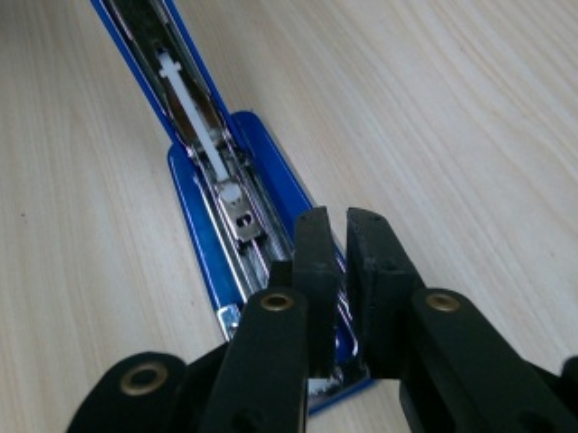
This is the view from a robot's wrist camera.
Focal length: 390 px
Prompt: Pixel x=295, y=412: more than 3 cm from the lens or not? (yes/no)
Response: Yes

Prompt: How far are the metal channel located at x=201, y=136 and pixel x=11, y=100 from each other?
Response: 14.2 cm

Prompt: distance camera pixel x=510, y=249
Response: 15.9 cm

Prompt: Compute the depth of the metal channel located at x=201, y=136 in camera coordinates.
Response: 16.3 cm

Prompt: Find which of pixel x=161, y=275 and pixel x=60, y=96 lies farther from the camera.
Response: Pixel x=60, y=96

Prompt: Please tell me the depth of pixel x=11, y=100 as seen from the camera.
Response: 22.7 cm

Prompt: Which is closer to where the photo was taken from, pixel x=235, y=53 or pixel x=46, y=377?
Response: Pixel x=46, y=377

